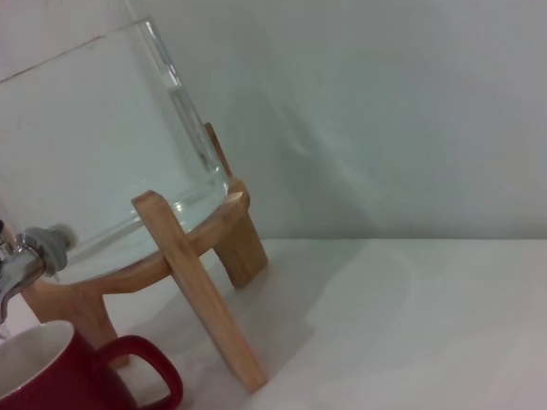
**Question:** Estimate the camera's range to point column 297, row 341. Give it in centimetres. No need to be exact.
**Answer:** 40 cm

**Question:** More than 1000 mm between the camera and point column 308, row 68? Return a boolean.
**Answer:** False

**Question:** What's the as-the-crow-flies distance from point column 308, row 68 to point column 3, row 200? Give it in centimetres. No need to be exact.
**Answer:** 24 cm

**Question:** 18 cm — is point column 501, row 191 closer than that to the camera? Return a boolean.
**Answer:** False

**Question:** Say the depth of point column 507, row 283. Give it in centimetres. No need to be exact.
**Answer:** 37 cm

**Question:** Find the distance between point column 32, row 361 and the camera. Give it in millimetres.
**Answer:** 367 mm

